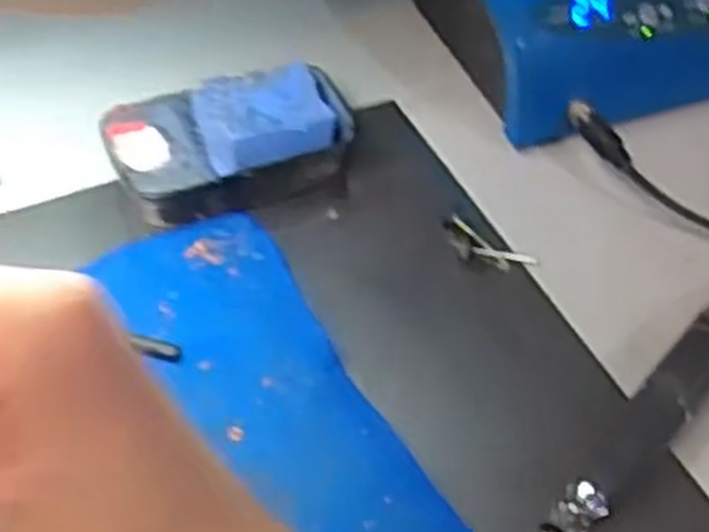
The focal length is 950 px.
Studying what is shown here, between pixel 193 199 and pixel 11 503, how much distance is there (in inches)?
13.46

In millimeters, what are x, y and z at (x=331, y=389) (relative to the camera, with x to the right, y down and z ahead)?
(-11, 57, 431)

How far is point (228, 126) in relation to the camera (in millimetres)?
498

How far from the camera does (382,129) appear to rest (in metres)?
0.568

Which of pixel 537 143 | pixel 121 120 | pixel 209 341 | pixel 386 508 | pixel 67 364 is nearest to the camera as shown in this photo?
pixel 67 364

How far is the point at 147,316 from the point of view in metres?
0.451

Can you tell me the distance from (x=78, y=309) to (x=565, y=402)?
12.29 inches

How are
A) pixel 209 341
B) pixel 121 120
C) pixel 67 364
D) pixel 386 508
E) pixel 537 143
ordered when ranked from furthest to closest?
1. pixel 537 143
2. pixel 121 120
3. pixel 209 341
4. pixel 386 508
5. pixel 67 364

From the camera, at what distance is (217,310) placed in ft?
1.506

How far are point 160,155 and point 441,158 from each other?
165 mm

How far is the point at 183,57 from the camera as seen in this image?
1.962 ft

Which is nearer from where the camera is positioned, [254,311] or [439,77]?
[254,311]

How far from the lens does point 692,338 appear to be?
1.476 feet

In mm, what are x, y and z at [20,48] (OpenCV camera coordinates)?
(-207, -134, 588)

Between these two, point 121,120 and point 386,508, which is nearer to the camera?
point 386,508

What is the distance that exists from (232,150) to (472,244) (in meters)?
0.132

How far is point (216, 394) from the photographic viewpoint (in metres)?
0.426

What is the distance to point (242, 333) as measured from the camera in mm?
450

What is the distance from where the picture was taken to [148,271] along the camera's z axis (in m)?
0.471

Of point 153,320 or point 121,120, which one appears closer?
point 153,320

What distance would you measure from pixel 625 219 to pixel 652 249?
24 mm

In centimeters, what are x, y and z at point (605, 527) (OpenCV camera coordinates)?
(10.7, 11.2, 40.1)
